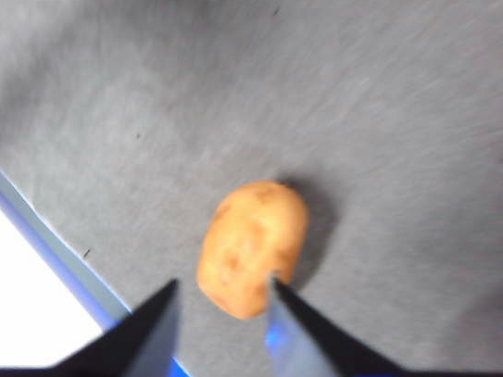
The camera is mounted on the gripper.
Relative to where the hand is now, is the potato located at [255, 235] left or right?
right
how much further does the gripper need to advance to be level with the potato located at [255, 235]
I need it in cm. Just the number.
11.3
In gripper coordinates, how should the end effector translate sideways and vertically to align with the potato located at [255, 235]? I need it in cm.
1.6 to the right and 3.5 down
